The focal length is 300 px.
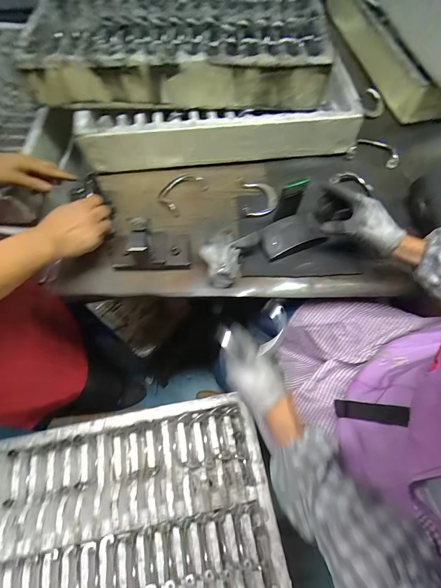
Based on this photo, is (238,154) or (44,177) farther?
(238,154)

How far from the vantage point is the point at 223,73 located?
1.693 feet

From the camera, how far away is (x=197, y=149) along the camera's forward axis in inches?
23.53

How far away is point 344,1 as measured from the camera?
865 mm

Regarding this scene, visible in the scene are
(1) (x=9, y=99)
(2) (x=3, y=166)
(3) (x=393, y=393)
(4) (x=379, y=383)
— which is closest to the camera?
(3) (x=393, y=393)

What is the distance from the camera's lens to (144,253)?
0.471 m

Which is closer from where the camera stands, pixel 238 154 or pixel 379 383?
pixel 379 383

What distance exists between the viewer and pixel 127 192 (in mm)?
615

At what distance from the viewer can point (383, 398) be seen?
0.406 m

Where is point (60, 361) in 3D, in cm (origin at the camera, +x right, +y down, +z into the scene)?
(-33.3, 14.0, 63.0)

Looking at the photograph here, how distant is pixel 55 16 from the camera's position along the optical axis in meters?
0.599

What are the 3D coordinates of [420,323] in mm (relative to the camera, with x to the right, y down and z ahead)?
(337, 50, 509)

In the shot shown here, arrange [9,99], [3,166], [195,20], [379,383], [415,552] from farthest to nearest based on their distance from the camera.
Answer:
1. [9,99]
2. [195,20]
3. [3,166]
4. [379,383]
5. [415,552]

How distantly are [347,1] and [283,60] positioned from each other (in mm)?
662

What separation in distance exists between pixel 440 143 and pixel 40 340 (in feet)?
2.996

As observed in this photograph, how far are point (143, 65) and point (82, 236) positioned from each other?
0.984ft

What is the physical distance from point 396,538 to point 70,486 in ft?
1.893

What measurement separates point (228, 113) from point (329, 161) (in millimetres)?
240

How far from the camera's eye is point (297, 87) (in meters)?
0.525

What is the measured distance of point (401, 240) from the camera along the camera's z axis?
447mm

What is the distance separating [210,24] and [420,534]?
852 millimetres

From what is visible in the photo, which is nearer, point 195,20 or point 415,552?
point 415,552

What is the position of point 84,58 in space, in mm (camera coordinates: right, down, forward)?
(-226, -392, 503)
